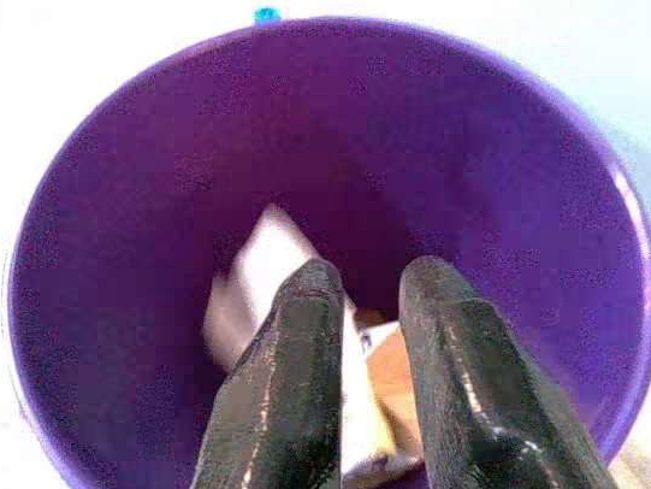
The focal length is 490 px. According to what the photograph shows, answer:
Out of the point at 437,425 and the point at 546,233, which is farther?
the point at 546,233

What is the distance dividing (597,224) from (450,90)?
4.15 inches

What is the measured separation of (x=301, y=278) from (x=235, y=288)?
11.08 inches

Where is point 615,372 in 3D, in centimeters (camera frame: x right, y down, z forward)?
(10.8, 4.8, 18.0)

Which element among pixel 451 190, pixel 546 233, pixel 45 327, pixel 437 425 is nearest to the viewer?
pixel 437 425

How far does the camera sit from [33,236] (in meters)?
0.215

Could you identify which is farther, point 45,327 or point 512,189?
point 512,189

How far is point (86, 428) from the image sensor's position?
204 millimetres

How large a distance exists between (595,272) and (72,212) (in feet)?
0.830

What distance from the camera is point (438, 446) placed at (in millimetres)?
70

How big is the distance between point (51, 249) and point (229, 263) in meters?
0.145

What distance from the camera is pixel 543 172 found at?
26.3 centimetres

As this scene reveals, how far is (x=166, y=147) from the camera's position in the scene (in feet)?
0.925

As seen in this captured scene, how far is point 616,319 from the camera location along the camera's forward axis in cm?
20.2

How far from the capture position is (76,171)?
239 mm

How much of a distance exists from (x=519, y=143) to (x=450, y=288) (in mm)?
217

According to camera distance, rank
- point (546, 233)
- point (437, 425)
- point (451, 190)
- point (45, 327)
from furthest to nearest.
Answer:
point (451, 190)
point (546, 233)
point (45, 327)
point (437, 425)

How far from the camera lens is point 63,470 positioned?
0.172 metres

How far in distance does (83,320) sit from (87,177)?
7.1cm

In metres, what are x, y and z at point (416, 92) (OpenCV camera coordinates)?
(0.053, -0.089, 0.283)

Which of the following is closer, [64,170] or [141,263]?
[64,170]

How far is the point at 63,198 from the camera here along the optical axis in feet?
0.768

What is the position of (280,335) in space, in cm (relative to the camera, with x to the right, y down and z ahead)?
(-0.6, 1.3, 6.9)
